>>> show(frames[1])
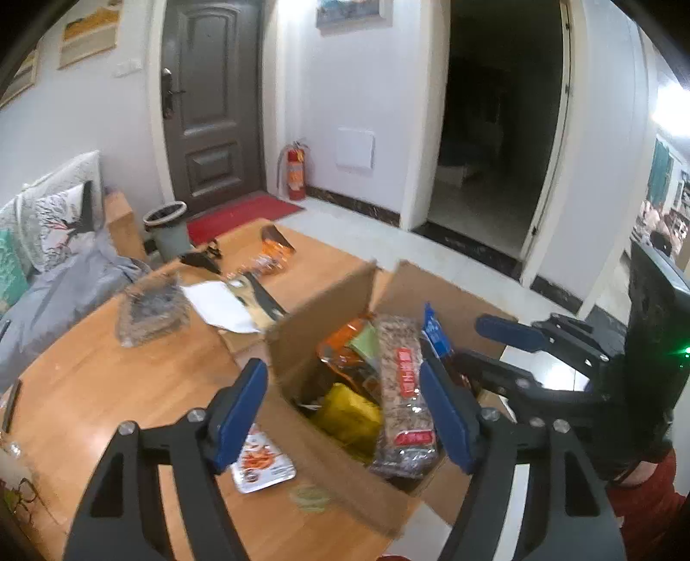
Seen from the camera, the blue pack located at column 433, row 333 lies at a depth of 9 in.
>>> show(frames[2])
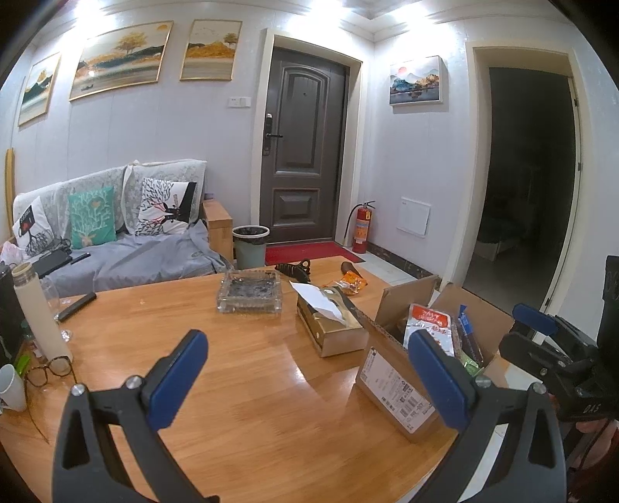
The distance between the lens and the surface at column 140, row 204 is 48 in.
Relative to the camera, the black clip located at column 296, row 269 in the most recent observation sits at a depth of 26 in.
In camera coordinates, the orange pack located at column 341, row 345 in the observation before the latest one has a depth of 10 in.
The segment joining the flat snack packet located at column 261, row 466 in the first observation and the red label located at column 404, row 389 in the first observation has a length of 7 in.
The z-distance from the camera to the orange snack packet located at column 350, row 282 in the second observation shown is 25 in.
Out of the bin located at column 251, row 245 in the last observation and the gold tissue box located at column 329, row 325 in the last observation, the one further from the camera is the bin.
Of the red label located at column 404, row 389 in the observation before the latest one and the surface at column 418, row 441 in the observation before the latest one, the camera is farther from the red label located at column 404, row 389 in the observation before the latest one.
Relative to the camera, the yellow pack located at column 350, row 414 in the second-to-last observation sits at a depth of 8 in.
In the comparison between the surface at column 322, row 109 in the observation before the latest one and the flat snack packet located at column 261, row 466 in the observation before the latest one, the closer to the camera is the flat snack packet located at column 261, row 466 in the observation before the latest one.
